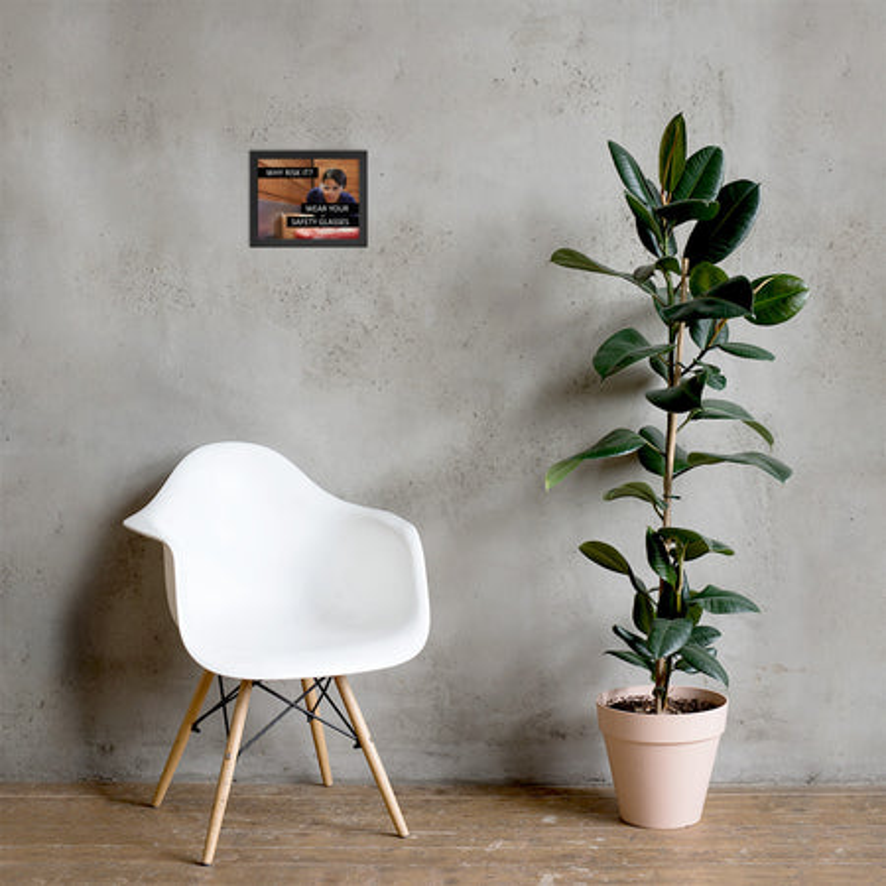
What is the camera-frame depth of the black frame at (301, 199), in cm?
274.6
